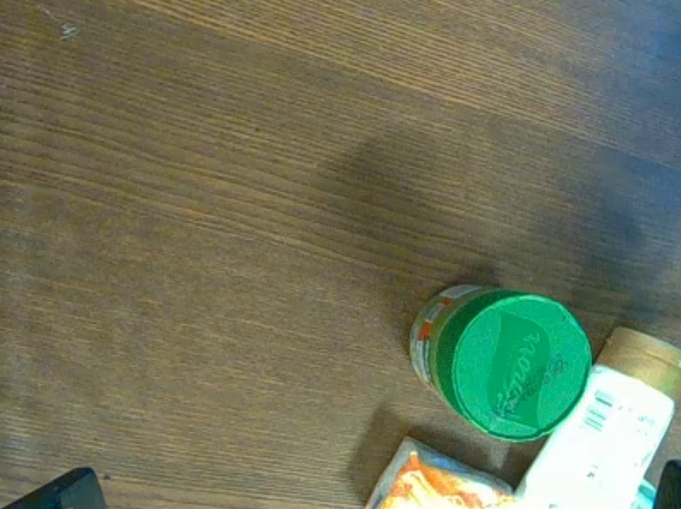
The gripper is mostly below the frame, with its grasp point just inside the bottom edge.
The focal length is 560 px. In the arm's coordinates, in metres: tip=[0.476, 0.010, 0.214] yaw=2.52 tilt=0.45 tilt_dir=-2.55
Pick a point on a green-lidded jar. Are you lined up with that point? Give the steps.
Green-lidded jar: at (498, 341)
Spot straight below the gripper: (314, 344)
Error right in the picture ~ 0.075 m
Error up in the picture ~ 0.011 m
Picture right, in the arm's axes = (cos(yaw), sin(yaw)) = (cos(2.52), sin(2.52)) = (-0.813, 0.582)
Picture up, in the arm's axes = (-sin(yaw), cos(yaw)) = (-0.582, -0.813)
Move = error right * picture right + error up * picture up = 0.075 * (-0.813, 0.582) + 0.011 * (-0.582, -0.813) = (-0.067, 0.035) m
Goal = tip + move = (0.476, 0.010) + (-0.067, 0.035) = (0.409, 0.045) m
Length of the move = sqrt((-0.067)**2 + 0.035**2) = 0.076 m
Lined up (within 0.02 m)? 0.076 >= 0.02, so no
